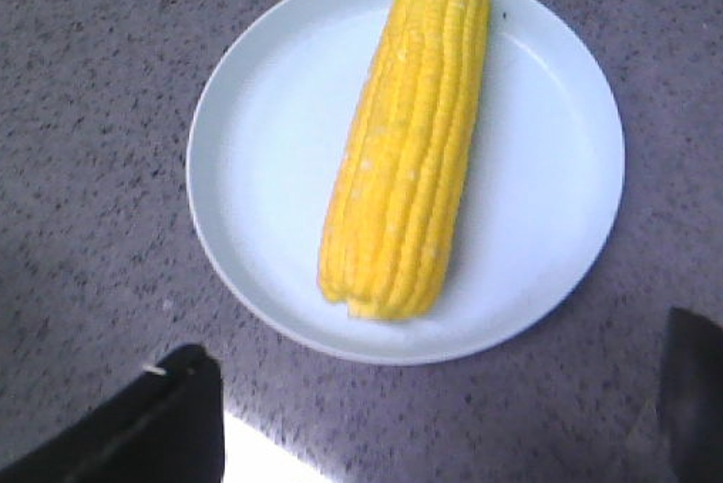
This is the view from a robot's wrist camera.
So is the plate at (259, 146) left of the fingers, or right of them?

Left, I think.

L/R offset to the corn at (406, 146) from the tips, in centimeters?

Close to 1.4 centimeters left.

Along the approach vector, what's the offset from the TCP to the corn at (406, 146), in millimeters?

160 millimeters forward.

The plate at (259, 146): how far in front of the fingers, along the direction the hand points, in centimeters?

20.8 centimeters forward.

